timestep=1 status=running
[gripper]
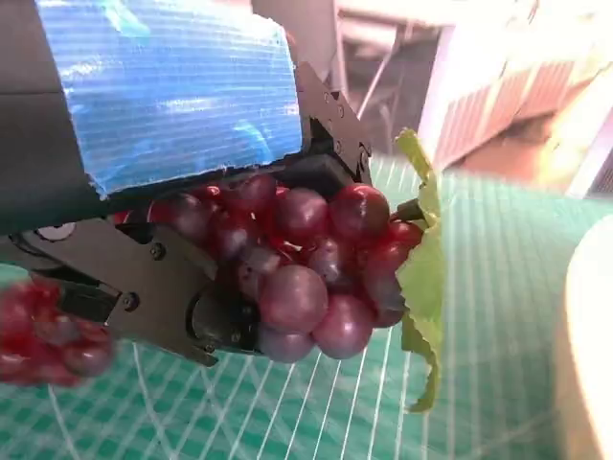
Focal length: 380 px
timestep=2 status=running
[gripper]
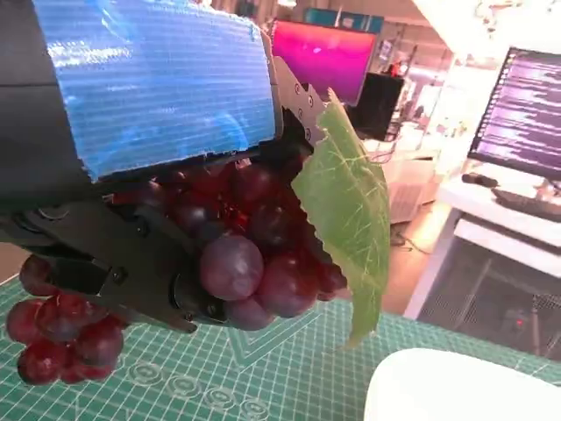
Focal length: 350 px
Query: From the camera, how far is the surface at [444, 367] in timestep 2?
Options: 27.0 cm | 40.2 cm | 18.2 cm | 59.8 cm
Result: 27.0 cm
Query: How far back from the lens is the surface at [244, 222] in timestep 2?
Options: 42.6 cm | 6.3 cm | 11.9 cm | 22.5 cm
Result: 11.9 cm
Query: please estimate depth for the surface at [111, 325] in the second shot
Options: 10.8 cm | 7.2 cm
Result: 10.8 cm
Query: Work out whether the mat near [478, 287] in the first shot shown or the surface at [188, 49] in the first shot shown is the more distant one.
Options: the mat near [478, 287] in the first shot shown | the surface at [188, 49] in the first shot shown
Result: the mat near [478, 287] in the first shot shown
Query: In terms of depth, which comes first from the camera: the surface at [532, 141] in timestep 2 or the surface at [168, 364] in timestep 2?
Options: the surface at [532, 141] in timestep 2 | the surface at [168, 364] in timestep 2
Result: the surface at [168, 364] in timestep 2
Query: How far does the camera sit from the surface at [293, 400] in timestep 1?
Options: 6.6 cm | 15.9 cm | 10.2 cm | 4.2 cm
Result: 15.9 cm
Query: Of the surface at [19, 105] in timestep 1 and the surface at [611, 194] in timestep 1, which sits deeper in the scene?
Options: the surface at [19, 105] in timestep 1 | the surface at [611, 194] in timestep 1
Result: the surface at [611, 194] in timestep 1
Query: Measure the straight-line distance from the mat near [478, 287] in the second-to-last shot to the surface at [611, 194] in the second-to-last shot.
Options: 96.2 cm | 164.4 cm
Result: 164.4 cm
